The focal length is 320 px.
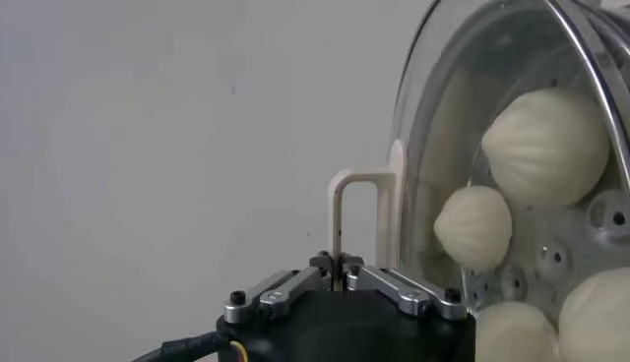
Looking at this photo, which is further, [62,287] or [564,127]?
[62,287]

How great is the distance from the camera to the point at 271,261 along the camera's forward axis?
54.6 centimetres

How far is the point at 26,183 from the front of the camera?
552 mm

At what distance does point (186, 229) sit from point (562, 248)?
1.682ft

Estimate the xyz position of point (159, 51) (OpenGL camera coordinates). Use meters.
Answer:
(-0.254, 0.212, -0.515)

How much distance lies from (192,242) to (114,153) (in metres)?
0.20

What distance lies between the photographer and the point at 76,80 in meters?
0.53

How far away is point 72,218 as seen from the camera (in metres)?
0.56

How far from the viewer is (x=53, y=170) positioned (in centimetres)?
54.8

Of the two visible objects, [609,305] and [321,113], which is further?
[321,113]

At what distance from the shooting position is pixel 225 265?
0.55 m

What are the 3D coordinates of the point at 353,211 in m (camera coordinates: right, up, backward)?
(0.059, -0.044, -0.535)

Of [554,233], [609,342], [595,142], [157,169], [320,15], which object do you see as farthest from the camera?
[157,169]

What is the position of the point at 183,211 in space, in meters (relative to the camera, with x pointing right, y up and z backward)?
(-0.228, -0.047, -0.545)

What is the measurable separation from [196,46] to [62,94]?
0.24m

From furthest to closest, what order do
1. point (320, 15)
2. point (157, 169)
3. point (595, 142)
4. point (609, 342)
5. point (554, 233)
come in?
point (157, 169) > point (320, 15) > point (554, 233) > point (595, 142) > point (609, 342)

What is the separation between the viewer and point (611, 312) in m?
0.14

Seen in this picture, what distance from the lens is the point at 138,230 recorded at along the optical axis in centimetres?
55.4

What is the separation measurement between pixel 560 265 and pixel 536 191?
58mm

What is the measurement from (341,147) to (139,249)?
389 mm

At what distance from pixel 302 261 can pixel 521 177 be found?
0.40 m

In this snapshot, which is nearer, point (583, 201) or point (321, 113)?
point (583, 201)

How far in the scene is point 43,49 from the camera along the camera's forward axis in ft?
1.72
